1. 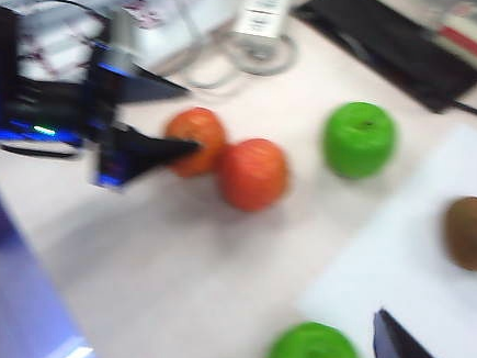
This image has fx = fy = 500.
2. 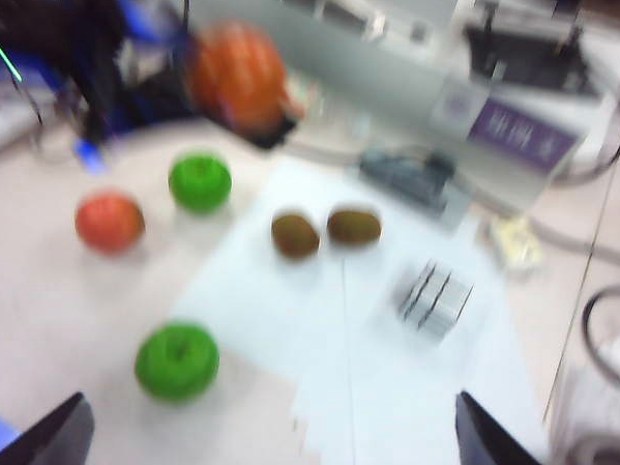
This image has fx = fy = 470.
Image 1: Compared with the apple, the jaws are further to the left in the image.
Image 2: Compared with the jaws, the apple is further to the left in the image.
